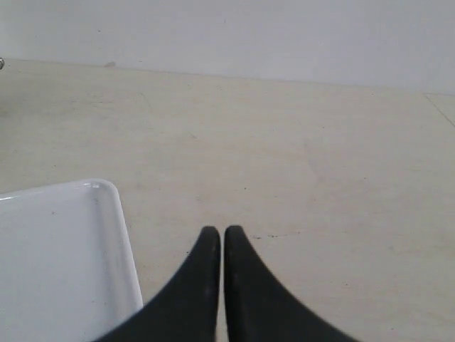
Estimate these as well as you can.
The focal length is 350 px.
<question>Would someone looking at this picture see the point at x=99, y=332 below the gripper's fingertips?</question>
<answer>Yes.</answer>
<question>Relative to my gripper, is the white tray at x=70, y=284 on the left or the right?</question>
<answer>Left.</answer>
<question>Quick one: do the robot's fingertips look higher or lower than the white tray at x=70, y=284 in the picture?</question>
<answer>Higher.</answer>
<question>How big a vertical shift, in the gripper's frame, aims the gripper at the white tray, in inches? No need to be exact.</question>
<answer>5 inches down.</answer>
